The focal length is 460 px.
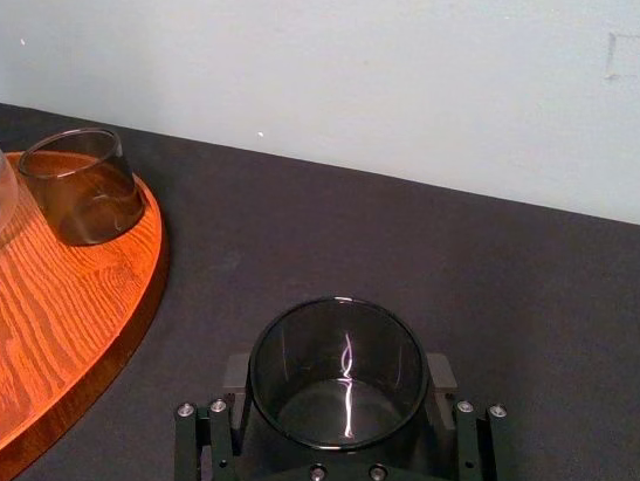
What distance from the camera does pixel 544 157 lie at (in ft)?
1.045

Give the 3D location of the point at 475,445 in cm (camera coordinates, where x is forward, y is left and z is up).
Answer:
(14.4, -4.8, -6.4)

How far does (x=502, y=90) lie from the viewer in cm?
30.5

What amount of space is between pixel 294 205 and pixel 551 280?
0.599 feet

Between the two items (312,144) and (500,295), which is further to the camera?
(312,144)

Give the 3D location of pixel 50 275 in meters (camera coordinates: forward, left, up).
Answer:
(0.303, 0.177, -0.023)

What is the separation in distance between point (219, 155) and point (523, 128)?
0.844 ft

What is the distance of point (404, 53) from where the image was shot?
0.320m

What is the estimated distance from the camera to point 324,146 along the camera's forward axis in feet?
1.300

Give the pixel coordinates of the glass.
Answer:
[339, 366]

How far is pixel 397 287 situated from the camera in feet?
0.906

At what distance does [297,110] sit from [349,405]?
0.265 m

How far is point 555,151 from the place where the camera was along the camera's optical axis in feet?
1.028

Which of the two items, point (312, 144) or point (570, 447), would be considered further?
point (312, 144)

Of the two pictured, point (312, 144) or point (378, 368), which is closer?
point (378, 368)

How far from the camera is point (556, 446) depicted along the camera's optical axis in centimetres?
19.7

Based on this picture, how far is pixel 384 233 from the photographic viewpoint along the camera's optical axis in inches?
12.43

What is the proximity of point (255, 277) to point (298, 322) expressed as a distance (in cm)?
11.0
